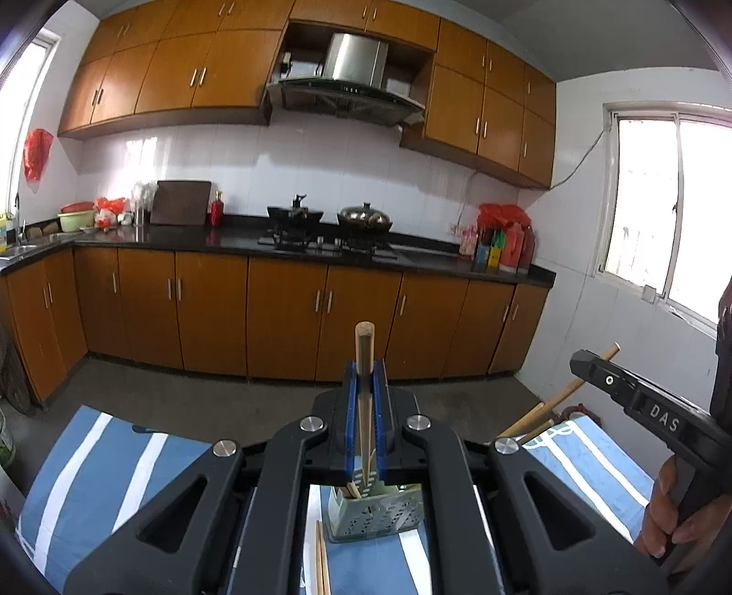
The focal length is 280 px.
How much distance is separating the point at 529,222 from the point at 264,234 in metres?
1.893

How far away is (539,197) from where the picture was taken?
1.833 m

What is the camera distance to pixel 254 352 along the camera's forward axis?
1.384m

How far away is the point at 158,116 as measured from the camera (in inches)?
41.26

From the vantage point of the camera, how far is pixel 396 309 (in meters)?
1.487

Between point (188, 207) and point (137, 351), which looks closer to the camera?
point (137, 351)

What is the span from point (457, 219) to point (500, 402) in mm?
1356

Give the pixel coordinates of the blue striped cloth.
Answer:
(92,472)

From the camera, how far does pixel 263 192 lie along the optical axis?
1638 mm

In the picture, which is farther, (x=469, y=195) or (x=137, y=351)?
(x=469, y=195)

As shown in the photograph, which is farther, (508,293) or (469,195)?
(469,195)

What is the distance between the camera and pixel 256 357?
1.396 m

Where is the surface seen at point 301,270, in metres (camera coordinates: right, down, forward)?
(-0.299, -0.123, 1.297)

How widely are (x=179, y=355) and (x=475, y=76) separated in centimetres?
246.3

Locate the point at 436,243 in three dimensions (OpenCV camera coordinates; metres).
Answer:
(0.526, -0.396, 2.011)

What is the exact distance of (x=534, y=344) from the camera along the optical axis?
1841mm

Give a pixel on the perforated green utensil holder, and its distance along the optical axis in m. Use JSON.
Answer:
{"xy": [375, 515], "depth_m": 0.248}

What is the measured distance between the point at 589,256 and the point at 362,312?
4.967 feet

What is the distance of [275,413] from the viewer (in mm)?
1279
